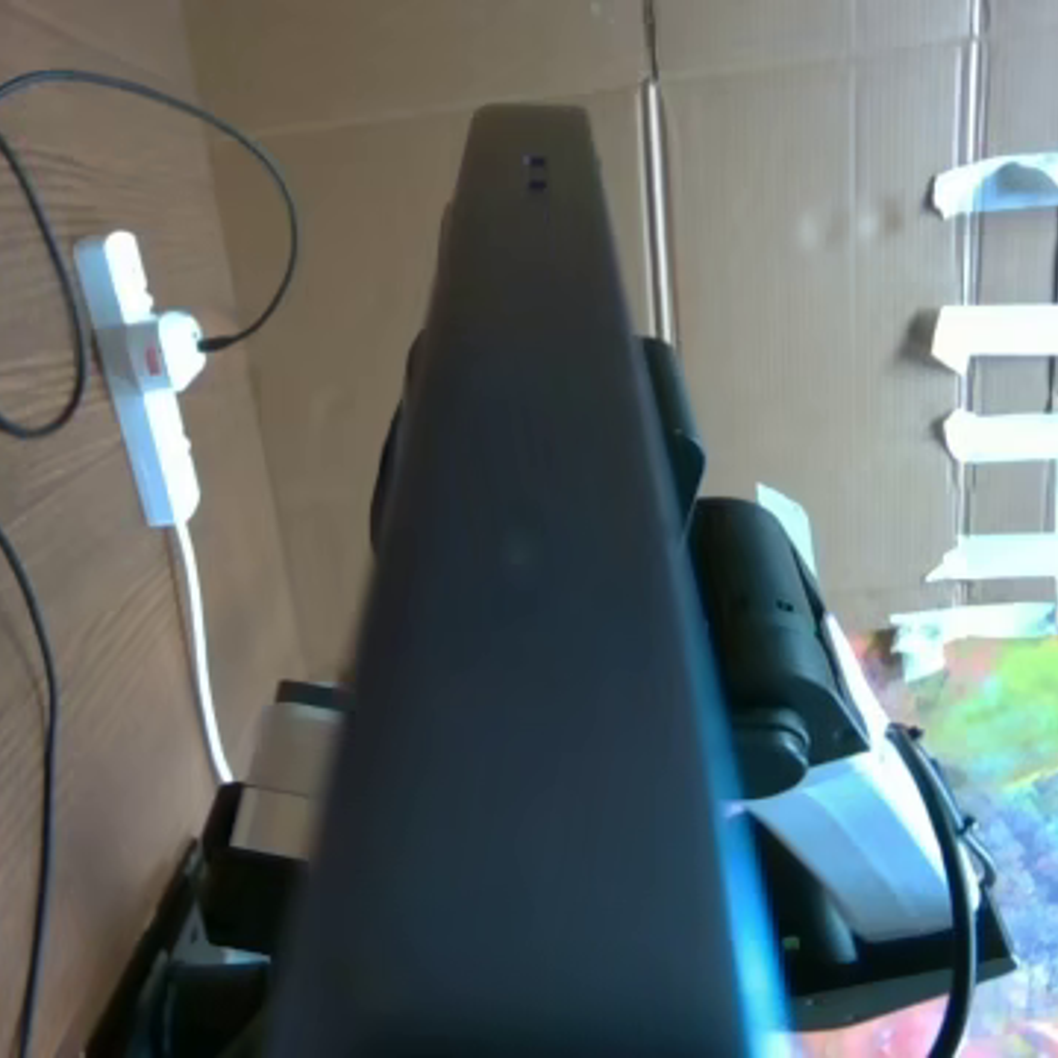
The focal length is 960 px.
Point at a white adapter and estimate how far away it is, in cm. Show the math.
Position in the image: (151, 354)
Endpoints: (119, 233), (196, 508)
Size in pixels = √((196 - 119)² + (508 - 233)²) = 286 px
Real size ≈ 20.2 cm
Distance = focal length × real size / size in pixels = 960 × 20.2 / 286 = 67.8 cm
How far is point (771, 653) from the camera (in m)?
0.259
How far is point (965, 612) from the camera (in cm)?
106.6
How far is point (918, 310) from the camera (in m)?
0.968
